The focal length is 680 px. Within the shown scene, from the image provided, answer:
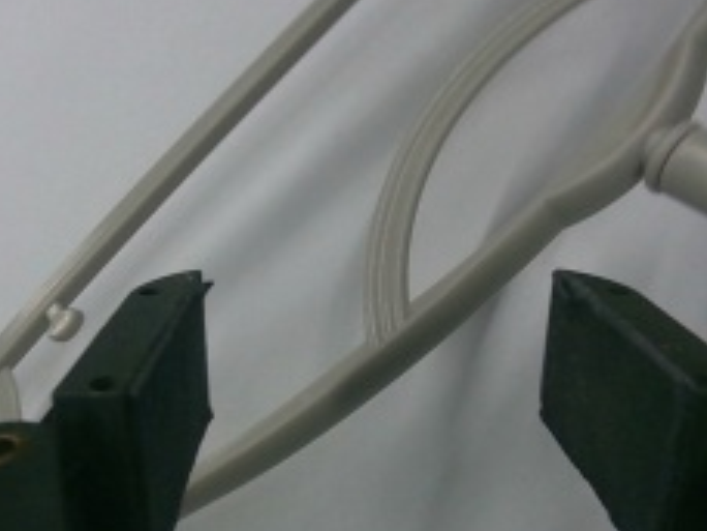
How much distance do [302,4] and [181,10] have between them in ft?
0.185

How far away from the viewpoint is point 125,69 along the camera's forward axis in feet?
0.868

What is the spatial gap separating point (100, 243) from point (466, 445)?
132 mm

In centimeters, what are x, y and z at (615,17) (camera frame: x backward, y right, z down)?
(-19.8, 7.5, -7.2)

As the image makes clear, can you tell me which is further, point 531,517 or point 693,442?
point 531,517

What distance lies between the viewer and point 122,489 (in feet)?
0.236

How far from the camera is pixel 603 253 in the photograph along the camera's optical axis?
0.164 metres

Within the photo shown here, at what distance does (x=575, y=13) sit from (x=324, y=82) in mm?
80

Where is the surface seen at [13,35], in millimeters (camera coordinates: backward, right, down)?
(-307, -159, -107)

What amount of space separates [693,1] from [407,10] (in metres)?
0.085

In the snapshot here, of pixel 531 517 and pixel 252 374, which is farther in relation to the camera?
pixel 252 374

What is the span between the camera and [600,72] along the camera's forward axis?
190 mm

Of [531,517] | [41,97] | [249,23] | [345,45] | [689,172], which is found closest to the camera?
[689,172]

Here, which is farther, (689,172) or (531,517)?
(531,517)

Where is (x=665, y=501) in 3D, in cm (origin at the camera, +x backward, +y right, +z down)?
(-7.4, 3.4, 2.6)

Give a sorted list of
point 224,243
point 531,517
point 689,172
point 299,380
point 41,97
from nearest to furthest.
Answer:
point 689,172
point 531,517
point 299,380
point 224,243
point 41,97

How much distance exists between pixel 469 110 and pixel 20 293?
159 millimetres

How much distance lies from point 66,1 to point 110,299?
0.173 m

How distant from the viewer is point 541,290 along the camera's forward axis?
0.542 ft

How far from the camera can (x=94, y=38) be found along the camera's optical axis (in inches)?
11.11

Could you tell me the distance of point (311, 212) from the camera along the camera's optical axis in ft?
0.654

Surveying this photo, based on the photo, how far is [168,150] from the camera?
22.3cm

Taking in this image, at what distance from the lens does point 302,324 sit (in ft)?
0.597
